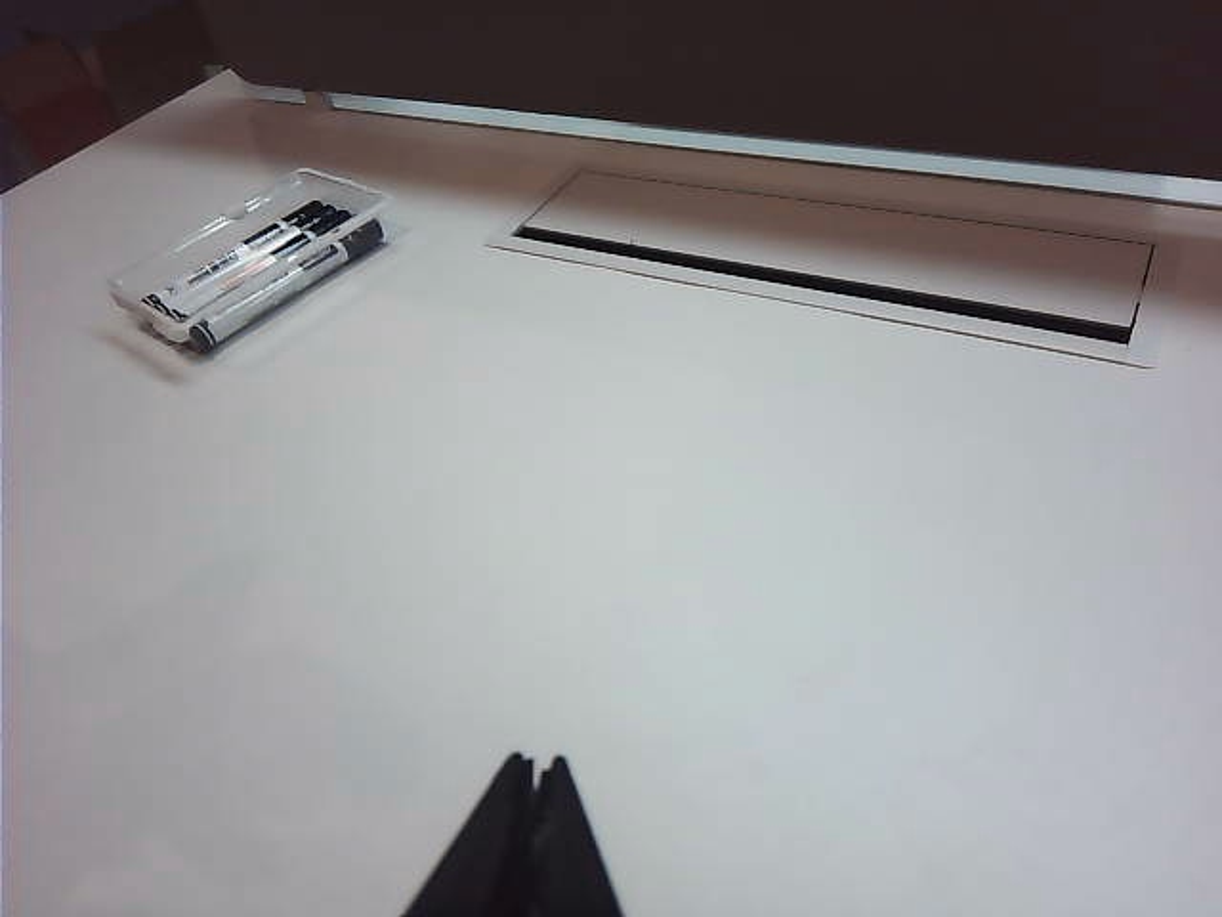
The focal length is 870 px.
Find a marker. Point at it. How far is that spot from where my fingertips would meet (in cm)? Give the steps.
Where the fingertips would meet: pixel (540, 794), depth: about 9.6 cm
Marker: pixel (239, 314), depth: about 53.6 cm
Forward = object depth - fingertip depth = 53.6 - 9.6 = 44.0 cm
Right of the fingertips: about -22.6 cm
Down from the fingertips: about -12.4 cm
Distance = sqrt(forward^2 + right^2 + down^2) = sqrt(44.0^2 + (-22.6)^2 + (-12.4)^2) = 51.0 cm
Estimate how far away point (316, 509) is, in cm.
42.2
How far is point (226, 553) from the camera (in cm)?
40.9
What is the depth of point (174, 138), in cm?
80.6
